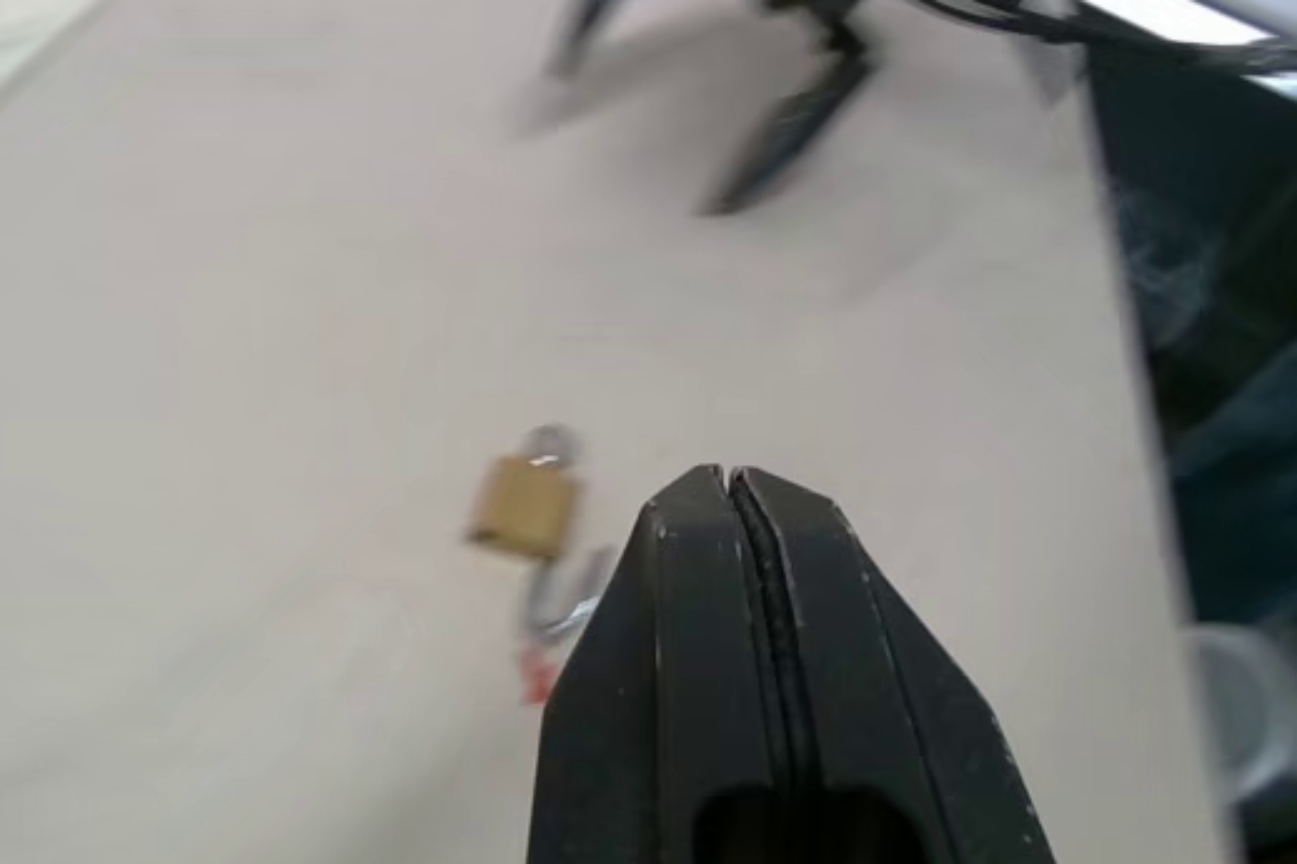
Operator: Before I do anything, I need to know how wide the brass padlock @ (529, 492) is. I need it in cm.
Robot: 2.3 cm.
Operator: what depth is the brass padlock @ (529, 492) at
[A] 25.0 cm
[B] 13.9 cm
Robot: [A]
